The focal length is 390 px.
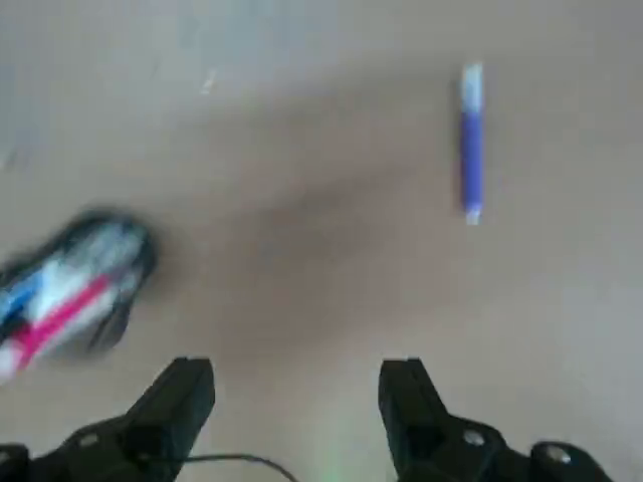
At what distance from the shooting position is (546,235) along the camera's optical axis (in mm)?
409

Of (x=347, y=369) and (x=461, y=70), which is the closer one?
(x=461, y=70)

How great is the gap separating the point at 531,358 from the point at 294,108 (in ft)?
1.377

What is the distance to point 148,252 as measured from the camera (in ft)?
1.144

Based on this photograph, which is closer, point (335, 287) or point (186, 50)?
point (186, 50)

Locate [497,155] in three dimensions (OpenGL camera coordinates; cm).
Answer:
(16.3, 8.5, -36.4)

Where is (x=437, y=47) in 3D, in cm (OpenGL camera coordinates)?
(9.3, 16.2, -31.7)

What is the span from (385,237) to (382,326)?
0.111 metres

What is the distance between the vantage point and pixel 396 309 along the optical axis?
0.431 metres

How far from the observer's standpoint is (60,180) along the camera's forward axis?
331 mm

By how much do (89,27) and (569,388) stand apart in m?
0.661

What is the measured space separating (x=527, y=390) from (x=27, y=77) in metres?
0.632

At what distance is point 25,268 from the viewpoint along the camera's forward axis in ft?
0.913

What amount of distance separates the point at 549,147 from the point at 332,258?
23.3cm

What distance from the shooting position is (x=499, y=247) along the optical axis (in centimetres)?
41.0

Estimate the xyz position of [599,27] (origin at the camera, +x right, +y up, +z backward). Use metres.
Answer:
(0.230, 0.183, -0.324)

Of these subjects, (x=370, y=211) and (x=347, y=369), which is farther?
(x=347, y=369)

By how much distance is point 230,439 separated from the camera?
19.41 inches

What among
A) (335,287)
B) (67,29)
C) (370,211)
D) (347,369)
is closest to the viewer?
(67,29)

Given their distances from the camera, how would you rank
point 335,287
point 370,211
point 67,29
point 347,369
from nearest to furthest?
point 67,29, point 370,211, point 335,287, point 347,369

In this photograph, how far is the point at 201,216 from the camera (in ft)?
1.178

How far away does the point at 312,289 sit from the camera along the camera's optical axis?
0.408 metres

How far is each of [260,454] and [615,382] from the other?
490mm
